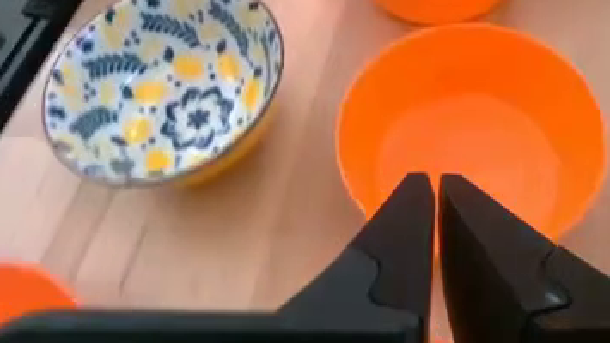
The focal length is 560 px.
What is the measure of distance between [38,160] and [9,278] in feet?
0.329

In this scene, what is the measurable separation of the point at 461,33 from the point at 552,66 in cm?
4.7

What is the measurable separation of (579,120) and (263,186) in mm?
164

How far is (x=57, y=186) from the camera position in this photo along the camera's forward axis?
0.336m

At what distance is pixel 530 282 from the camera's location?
63 millimetres

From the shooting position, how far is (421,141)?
28.9cm

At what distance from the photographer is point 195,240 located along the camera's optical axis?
0.985 feet

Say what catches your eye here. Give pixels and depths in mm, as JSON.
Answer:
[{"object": "orange bowl", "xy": [469, 134], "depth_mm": 284}]

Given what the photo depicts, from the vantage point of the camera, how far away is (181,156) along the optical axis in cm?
30.7

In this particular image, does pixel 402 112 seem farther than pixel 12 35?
No

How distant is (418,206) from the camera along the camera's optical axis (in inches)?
3.44

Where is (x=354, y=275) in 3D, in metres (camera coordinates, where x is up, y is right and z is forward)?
(-0.012, 0.006, 0.067)

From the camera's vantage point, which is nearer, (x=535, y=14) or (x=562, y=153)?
(x=562, y=153)

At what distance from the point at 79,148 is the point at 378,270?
0.247 meters

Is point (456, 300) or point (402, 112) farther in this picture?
point (402, 112)

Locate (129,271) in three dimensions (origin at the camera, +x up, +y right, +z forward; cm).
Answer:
(-5.0, -8.7, 30.1)

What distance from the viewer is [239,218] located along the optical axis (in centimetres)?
30.0

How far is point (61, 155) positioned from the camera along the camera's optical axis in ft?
0.888
